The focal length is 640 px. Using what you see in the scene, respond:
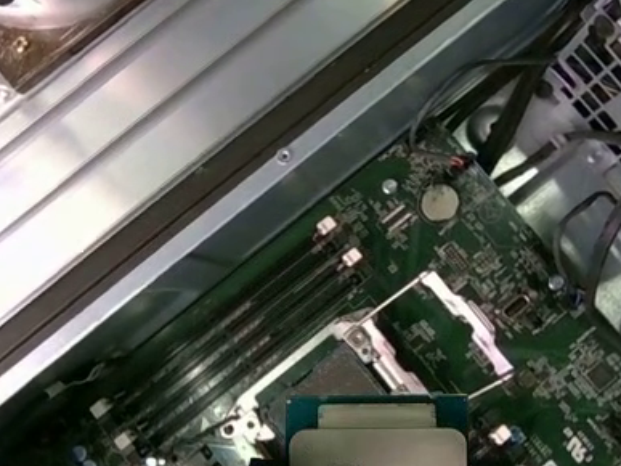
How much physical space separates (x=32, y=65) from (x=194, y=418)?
0.730 ft

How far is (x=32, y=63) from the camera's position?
37.5 centimetres

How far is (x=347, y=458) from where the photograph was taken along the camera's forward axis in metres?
0.147

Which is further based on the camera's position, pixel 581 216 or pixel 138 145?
pixel 138 145

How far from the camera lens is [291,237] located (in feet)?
1.105

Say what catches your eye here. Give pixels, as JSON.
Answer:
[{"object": "socket", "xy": [328, 384]}]

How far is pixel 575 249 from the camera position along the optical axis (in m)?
0.341

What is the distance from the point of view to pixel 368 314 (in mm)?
329

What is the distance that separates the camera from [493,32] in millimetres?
278

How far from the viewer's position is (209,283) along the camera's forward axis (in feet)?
1.092

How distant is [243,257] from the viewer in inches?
13.13

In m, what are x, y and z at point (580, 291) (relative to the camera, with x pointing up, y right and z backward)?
(-0.029, 0.132, -0.304)

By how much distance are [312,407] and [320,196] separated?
0.194 m

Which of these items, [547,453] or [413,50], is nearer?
[413,50]

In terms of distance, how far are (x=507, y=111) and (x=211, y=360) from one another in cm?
20.9

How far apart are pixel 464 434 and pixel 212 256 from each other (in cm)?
15.7

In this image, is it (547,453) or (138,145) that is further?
(138,145)

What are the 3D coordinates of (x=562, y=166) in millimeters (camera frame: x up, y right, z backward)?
(37, 140, -346)
